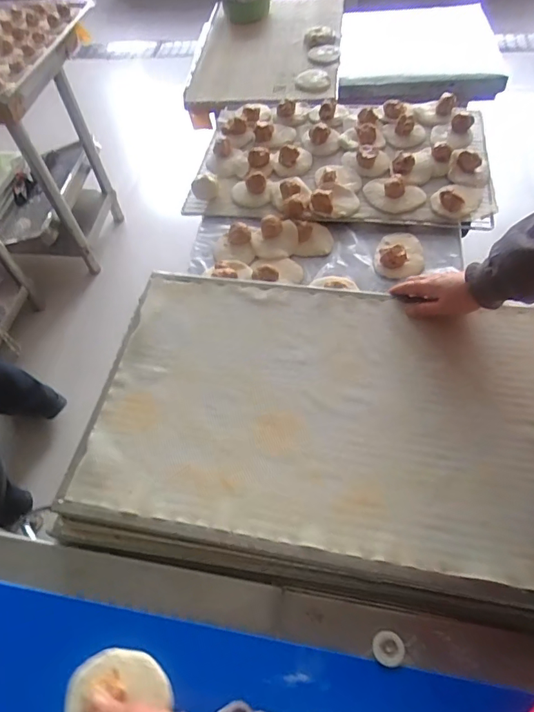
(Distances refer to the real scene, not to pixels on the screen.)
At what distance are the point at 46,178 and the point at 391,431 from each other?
61.54 inches

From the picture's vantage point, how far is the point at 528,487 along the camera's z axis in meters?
0.538

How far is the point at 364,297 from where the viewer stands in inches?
27.87

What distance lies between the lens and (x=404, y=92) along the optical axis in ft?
3.741

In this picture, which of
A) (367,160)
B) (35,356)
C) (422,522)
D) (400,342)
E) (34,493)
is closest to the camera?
(422,522)

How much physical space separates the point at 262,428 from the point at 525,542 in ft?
1.065

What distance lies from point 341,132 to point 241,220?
0.337m

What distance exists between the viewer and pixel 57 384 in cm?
202.0

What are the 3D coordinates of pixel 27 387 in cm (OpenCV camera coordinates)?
(-71.9, 9.4, 138.9)

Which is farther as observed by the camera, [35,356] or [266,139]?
[35,356]

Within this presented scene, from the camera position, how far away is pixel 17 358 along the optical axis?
184.3cm

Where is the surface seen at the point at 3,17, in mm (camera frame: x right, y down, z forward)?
(-874, -1122, 1534)

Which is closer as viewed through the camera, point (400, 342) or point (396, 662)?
point (396, 662)

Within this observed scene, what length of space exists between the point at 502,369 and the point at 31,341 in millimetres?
1837

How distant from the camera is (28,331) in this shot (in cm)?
188.9

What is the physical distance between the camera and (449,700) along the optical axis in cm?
43.9

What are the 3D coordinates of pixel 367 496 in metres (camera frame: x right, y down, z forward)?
(0.118, 0.166, 0.545)

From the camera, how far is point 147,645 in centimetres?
49.2

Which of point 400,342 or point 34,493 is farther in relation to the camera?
point 34,493

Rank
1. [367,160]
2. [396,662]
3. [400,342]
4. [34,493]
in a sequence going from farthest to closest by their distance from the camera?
[34,493]
[367,160]
[400,342]
[396,662]

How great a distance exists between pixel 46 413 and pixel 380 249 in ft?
3.936

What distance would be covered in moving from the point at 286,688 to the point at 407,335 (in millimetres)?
449

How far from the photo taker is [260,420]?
0.613 meters
